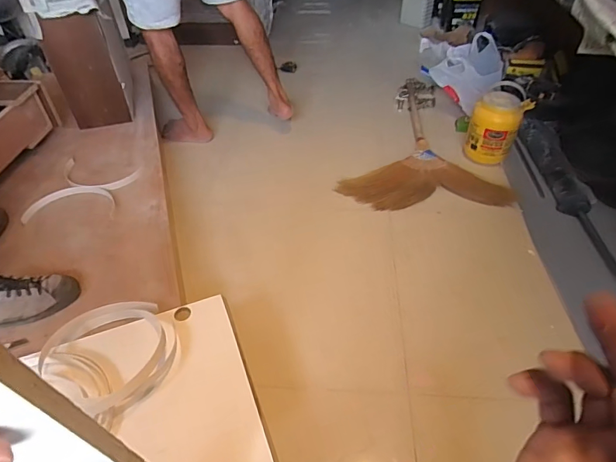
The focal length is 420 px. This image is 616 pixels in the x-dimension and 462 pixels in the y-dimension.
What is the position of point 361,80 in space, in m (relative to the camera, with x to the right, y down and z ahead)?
(0.265, -0.743, 2.065)

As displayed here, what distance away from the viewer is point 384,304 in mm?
1049

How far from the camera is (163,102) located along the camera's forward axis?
170.2 cm

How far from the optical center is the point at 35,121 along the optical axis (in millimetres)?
1313

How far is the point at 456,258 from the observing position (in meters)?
1.149

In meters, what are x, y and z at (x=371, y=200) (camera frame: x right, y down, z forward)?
(0.201, -0.097, 1.323)

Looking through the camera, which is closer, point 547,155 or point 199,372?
point 199,372

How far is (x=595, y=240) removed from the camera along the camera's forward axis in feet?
3.569

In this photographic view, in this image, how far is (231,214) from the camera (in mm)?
1348

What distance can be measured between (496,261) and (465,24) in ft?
5.509

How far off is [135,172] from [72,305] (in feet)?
1.588

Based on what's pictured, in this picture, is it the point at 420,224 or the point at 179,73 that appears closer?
the point at 420,224

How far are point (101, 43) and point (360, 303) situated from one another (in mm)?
1116

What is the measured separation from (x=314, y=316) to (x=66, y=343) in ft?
1.828

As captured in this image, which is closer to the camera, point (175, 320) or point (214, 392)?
point (214, 392)

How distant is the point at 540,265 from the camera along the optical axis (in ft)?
3.604

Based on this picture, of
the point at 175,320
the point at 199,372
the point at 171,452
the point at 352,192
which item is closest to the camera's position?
the point at 171,452

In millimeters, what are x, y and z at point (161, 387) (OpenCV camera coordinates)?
(-271, 290, 771)

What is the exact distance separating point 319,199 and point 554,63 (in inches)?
50.96

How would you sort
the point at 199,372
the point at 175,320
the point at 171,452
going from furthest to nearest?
the point at 175,320 → the point at 199,372 → the point at 171,452

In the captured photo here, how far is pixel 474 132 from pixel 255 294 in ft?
3.004

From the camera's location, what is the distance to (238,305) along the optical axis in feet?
3.725

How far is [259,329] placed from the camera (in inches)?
43.14
